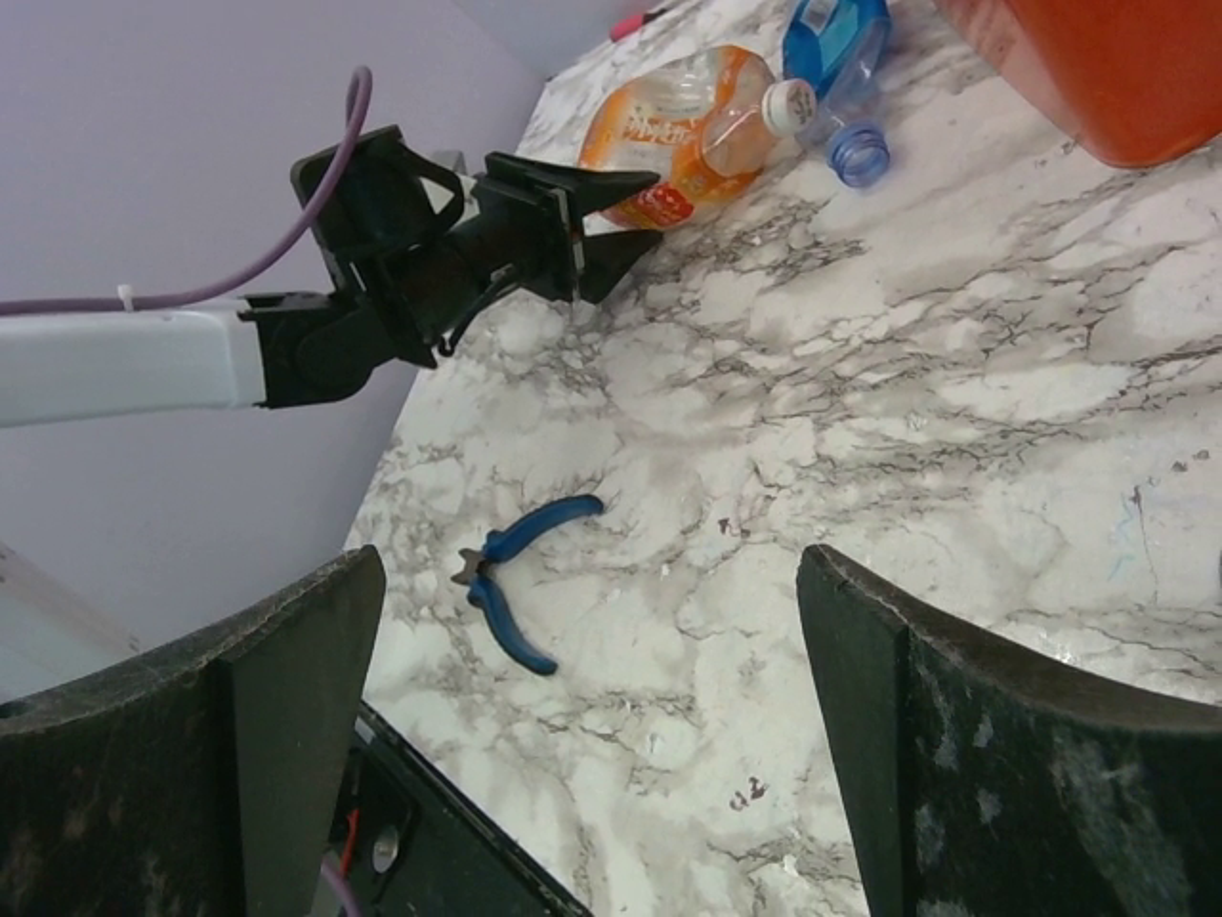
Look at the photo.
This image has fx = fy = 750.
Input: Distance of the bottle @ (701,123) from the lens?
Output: 48.6 centimeters.
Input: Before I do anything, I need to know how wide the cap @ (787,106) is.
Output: 3.1 centimeters.
